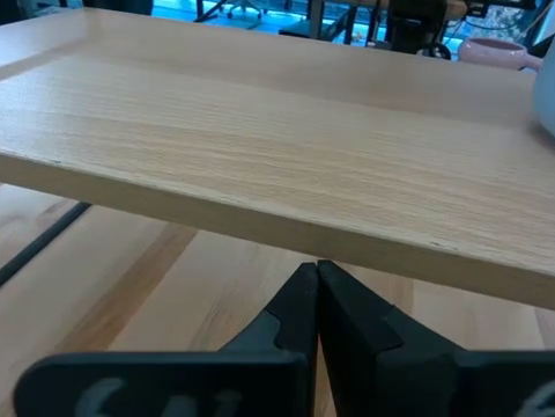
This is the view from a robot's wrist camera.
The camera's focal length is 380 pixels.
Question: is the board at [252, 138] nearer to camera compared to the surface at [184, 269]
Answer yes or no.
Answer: yes

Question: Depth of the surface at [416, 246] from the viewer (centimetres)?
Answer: 10.0 cm from the camera.

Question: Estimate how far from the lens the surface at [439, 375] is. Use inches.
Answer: Estimated at 1.6 in.

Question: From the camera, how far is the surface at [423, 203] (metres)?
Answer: 0.115 m from the camera.

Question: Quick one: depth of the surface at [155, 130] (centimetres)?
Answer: Its depth is about 13.7 cm.

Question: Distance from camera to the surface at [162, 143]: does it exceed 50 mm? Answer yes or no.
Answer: yes

